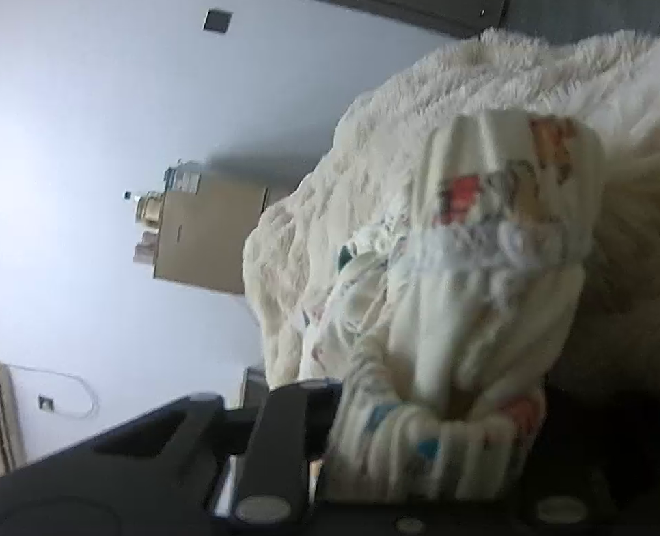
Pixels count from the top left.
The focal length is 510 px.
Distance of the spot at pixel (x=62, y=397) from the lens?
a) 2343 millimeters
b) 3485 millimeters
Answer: a) 2343 millimeters
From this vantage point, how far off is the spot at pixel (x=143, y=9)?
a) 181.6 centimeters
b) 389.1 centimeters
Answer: a) 181.6 centimeters
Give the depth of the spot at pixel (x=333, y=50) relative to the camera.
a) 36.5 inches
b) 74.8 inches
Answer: b) 74.8 inches
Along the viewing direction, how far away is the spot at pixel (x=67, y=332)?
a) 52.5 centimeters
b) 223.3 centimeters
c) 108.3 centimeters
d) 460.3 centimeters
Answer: b) 223.3 centimeters
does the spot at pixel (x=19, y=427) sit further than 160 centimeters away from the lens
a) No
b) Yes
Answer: b) Yes
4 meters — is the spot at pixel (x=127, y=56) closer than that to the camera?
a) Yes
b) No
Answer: a) Yes
